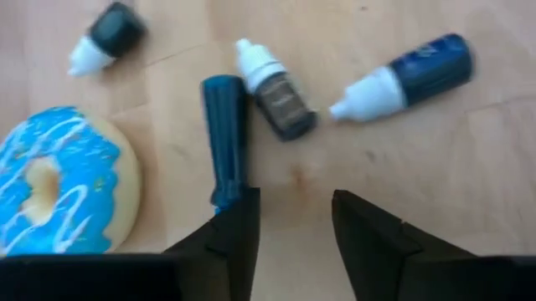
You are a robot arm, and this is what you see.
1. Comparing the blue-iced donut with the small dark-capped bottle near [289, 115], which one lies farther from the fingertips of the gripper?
The blue-iced donut.
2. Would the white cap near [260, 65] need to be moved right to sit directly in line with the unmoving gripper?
Yes.
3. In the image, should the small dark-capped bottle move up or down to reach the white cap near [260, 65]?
Up.
